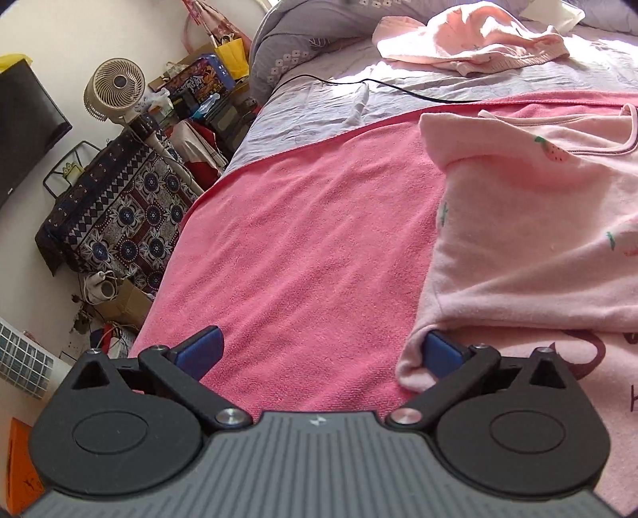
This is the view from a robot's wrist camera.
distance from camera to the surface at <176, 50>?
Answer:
approximately 165.0cm
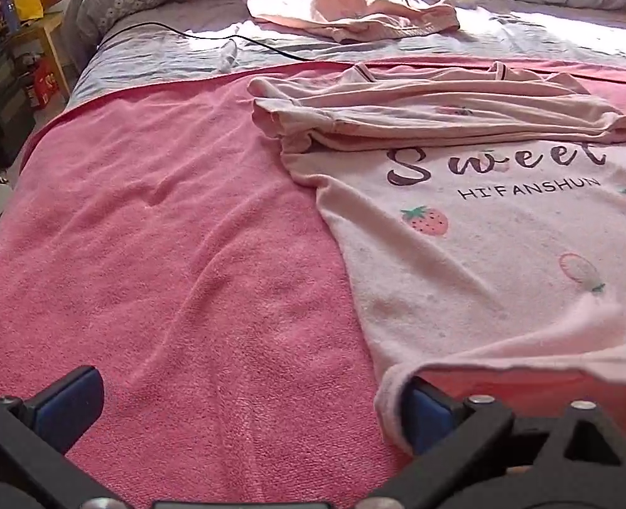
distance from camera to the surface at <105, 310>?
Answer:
approximately 24.2cm
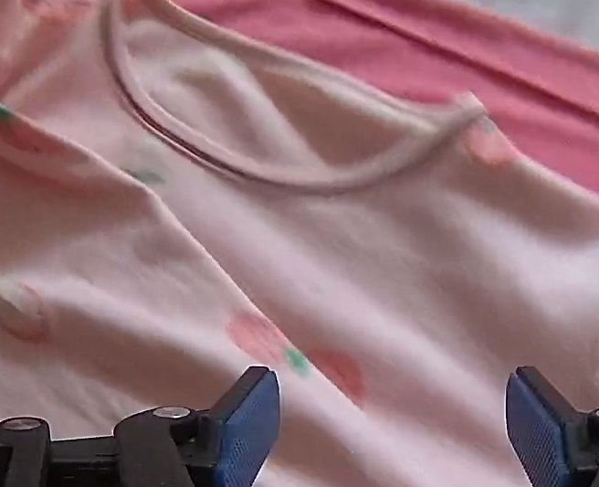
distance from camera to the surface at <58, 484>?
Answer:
approximately 8.6cm
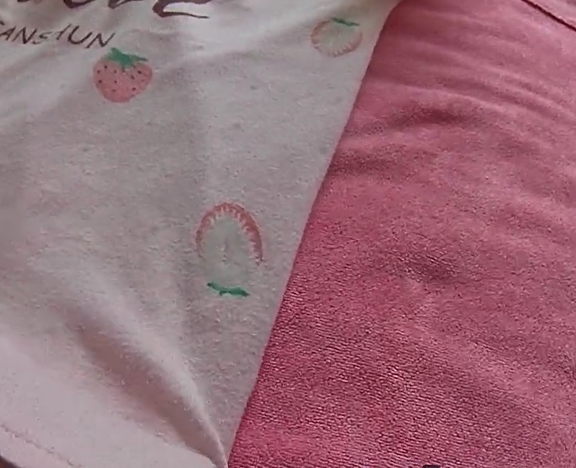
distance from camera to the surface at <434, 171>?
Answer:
approximately 24.7cm
